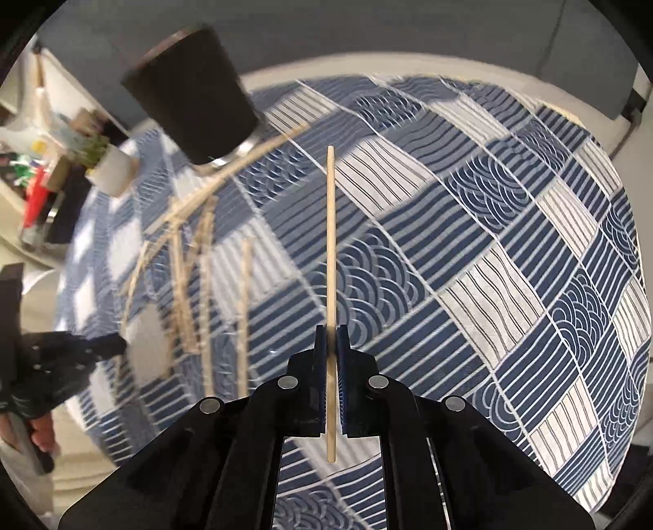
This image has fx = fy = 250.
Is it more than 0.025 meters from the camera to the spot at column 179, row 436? yes
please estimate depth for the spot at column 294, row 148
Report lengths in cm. 25.8 centimeters
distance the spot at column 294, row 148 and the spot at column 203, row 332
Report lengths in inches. 8.5 inches
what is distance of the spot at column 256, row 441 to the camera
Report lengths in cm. 5.0 centimeters
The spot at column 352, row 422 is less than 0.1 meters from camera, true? yes
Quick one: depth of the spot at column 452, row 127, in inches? 8.8 inches
